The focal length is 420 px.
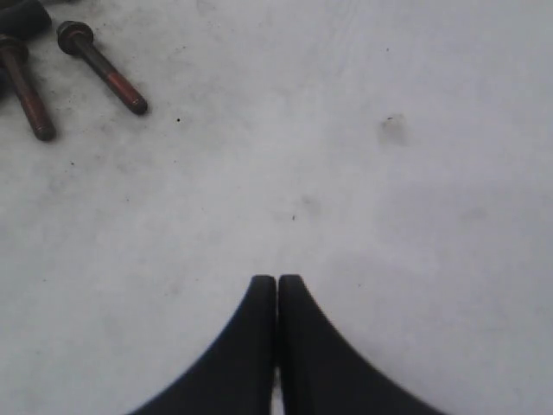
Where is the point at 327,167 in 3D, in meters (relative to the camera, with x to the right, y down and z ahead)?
(0.025, -0.010, 0.209)

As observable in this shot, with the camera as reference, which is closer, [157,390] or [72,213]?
[157,390]

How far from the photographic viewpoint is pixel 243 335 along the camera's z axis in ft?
0.27

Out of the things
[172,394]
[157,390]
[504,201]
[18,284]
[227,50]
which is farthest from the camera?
[227,50]

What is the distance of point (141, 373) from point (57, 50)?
194 millimetres

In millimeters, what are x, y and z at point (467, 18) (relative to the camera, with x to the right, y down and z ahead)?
(119, -106, 267)

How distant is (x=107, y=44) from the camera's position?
0.26m

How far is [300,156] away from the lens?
0.698ft

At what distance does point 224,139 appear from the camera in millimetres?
219

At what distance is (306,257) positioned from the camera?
18.4 centimetres

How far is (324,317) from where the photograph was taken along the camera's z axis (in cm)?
9.2

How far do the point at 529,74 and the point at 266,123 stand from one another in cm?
15.2

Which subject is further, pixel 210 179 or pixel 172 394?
pixel 210 179

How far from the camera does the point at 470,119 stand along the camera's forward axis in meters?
0.22

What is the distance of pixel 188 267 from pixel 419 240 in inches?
4.00

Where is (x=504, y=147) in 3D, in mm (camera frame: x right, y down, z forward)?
(114, -20, 215)

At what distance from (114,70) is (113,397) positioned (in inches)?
6.42

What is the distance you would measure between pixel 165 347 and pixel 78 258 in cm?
5.6

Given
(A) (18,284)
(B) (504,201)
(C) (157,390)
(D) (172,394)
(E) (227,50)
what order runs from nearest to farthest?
(D) (172,394)
(C) (157,390)
(A) (18,284)
(B) (504,201)
(E) (227,50)

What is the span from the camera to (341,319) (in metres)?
0.17

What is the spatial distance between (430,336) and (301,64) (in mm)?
160

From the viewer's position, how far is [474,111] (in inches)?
8.95
